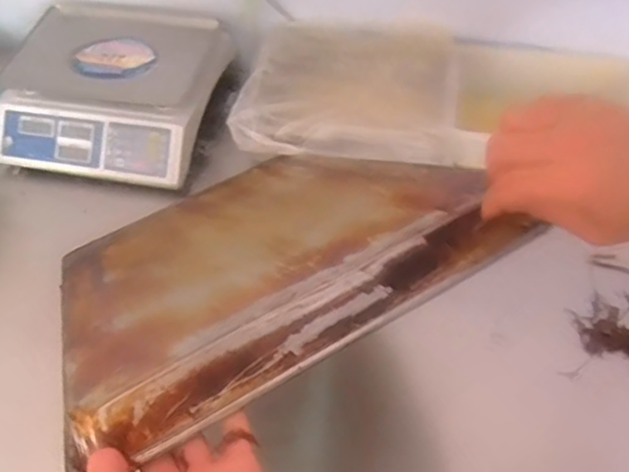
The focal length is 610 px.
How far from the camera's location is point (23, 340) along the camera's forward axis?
104.7cm

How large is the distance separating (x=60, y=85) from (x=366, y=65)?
0.519 m

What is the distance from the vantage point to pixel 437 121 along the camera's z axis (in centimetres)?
93.1

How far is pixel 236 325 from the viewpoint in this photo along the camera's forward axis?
406mm

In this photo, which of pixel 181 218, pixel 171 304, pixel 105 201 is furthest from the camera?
pixel 105 201

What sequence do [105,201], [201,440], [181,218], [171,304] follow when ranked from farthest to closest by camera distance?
[105,201]
[181,218]
[171,304]
[201,440]

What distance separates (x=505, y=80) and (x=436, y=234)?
69.7 cm

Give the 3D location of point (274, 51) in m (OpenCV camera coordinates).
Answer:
(-0.069, -0.318, 1.056)

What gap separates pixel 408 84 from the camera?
1068 mm

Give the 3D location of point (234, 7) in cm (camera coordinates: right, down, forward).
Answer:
(-14.5, -41.4, 110.6)

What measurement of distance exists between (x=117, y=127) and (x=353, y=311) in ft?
2.350

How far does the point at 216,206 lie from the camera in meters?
0.782

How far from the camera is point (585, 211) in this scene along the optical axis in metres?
0.395

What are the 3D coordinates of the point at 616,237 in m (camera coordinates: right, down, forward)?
(0.197, 0.001, 0.396)

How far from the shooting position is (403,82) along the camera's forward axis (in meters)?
1.069

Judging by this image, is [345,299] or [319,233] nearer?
[345,299]

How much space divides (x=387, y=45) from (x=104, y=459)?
0.900 metres

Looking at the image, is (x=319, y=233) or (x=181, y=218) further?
(x=181, y=218)

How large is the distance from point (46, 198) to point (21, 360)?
275 millimetres

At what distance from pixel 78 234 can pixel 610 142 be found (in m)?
0.871

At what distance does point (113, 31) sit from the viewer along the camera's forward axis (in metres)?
1.103

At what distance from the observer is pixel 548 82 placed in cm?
103.8

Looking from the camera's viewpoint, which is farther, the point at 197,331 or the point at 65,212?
the point at 65,212
